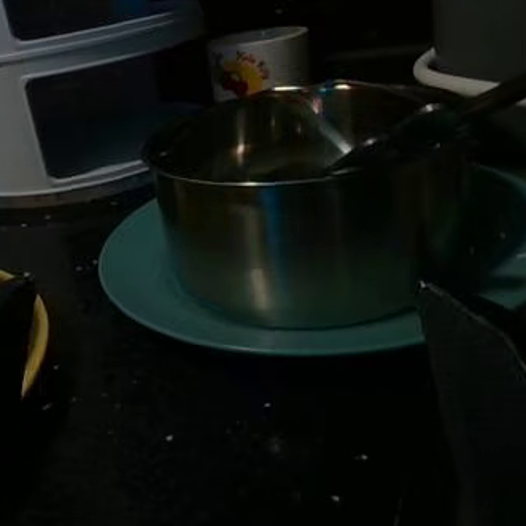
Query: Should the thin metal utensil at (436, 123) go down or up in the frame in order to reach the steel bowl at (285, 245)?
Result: down
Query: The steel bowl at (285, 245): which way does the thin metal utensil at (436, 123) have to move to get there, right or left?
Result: left
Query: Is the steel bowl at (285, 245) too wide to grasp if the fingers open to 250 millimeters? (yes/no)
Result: no
